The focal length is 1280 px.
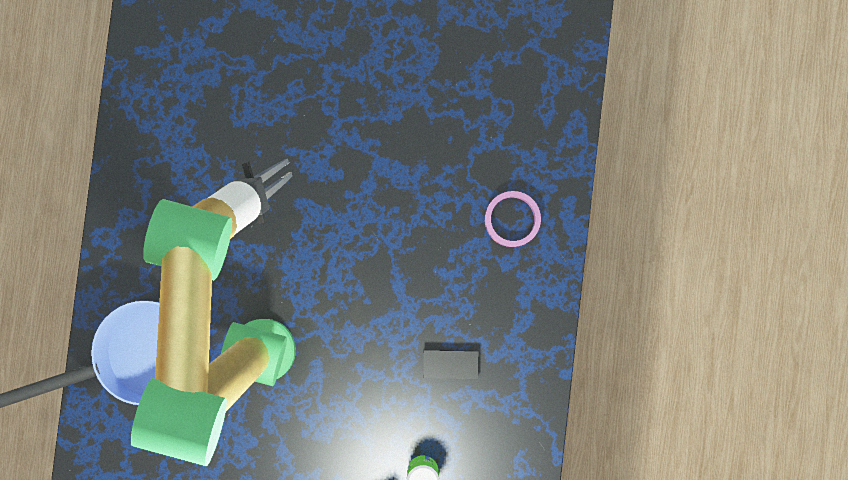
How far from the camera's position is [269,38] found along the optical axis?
7.227 ft

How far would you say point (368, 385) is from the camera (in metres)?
2.178

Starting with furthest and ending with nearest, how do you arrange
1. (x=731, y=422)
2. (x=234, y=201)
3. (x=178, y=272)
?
1. (x=731, y=422)
2. (x=234, y=201)
3. (x=178, y=272)

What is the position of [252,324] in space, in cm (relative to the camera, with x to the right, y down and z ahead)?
(-28.8, 14.2, 214.7)

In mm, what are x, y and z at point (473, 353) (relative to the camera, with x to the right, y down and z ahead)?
(83, 191, 2153)

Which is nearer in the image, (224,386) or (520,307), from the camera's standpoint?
(224,386)

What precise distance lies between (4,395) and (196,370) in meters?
0.706

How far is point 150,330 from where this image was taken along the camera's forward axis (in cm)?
217.6

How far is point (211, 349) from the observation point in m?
2.179

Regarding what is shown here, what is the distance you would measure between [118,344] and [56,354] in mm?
696

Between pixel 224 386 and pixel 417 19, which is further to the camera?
pixel 417 19

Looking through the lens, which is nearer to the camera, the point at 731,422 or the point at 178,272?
the point at 178,272

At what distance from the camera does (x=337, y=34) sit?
2.204 meters

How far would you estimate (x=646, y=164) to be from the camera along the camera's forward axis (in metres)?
2.828

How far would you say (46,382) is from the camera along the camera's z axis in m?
2.069

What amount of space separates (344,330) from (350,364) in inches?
2.32

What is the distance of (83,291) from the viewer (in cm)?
218.3

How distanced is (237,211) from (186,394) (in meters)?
0.288

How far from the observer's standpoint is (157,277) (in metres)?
2.184

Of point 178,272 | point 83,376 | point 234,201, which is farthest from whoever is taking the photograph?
point 83,376

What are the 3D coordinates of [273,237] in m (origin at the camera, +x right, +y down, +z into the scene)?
(-0.258, -0.004, 2.188)

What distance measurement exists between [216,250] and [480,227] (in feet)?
2.376

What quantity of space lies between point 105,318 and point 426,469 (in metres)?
0.578
